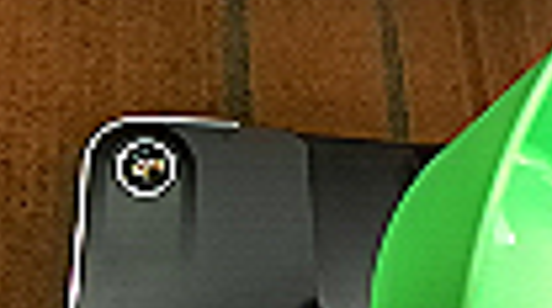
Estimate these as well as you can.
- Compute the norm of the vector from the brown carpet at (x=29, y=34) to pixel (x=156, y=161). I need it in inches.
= 16.3
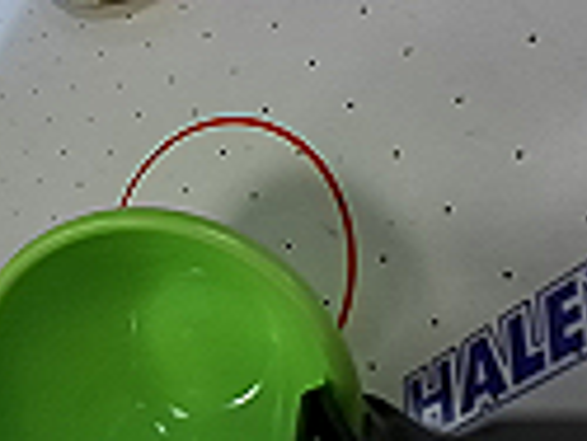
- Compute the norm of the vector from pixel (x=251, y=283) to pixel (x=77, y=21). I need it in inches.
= 8.2
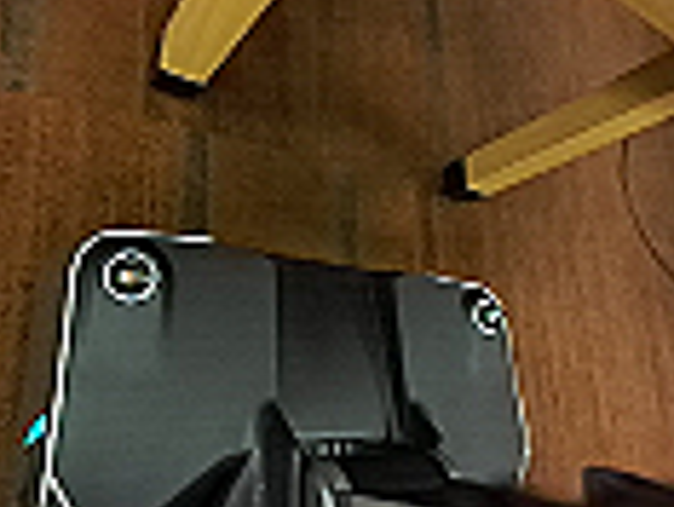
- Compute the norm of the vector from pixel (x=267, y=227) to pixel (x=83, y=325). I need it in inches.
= 19.3
